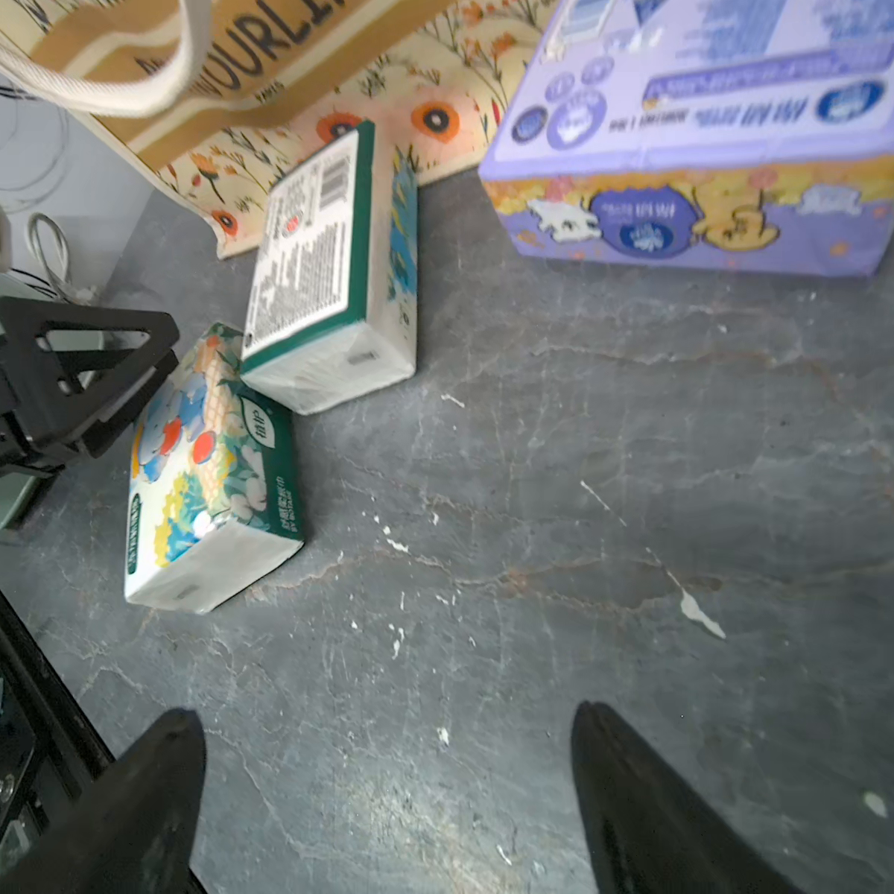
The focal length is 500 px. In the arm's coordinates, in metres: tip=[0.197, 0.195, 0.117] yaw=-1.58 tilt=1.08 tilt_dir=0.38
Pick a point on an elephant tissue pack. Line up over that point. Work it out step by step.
Elephant tissue pack: pixel (711, 135)
Spot straight below the gripper: (572, 733)
Error right in the picture ~ 0.089 m
Error up in the picture ~ 0.153 m
Picture right, in the arm's axes = (cos(yaw), sin(yaw)) = (cos(-1.58), sin(-1.58)) = (-0.009, -1.000)
Picture up, in the arm's axes = (-sin(yaw), cos(yaw)) = (1.000, -0.009)
Move = error right * picture right + error up * picture up = 0.089 * (-0.009, -1.000) + 0.153 * (1.000, -0.009) = (0.152, -0.090) m
New position = tip + move = (0.197, 0.195) + (0.152, -0.090) = (0.349, 0.105) m
Distance to move = sqrt(0.152**2 + (-0.090)**2) = 0.177 m
Lined up to begin with (within 0.02 m)? 0.177 >= 0.02, so no
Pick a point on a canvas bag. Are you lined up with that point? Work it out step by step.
Canvas bag: pixel (304, 82)
Spot straight below the gripper: (572, 733)
Error right in the picture ~ -0.068 m
Error up in the picture ~ 0.299 m
Picture right, in the arm's axes = (cos(yaw), sin(yaw)) = (cos(-1.58), sin(-1.58)) = (-0.009, -1.000)
Picture up, in the arm's axes = (-sin(yaw), cos(yaw)) = (1.000, -0.009)
Move = error right * picture right + error up * picture up = -0.068 * (-0.009, -1.000) + 0.299 * (1.000, -0.009) = (0.300, 0.065) m
New position = tip + move = (0.197, 0.195) + (0.300, 0.065) = (0.497, 0.260) m
Distance to move = sqrt(0.300**2 + 0.065**2) = 0.307 m
Lined up (within 0.02 m)? 0.307 >= 0.02, so no
